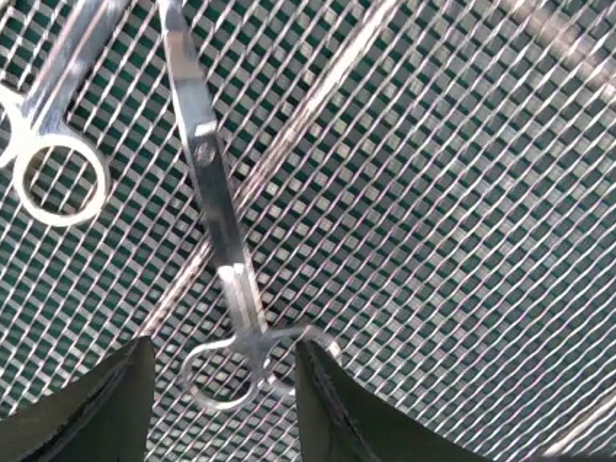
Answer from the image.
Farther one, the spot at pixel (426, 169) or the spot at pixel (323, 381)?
spot at pixel (426, 169)
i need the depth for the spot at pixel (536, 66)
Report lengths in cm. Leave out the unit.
16.8
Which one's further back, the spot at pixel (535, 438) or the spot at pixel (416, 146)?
spot at pixel (535, 438)
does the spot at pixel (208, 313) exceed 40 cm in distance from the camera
No.
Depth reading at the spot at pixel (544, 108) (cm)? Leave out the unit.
17.3
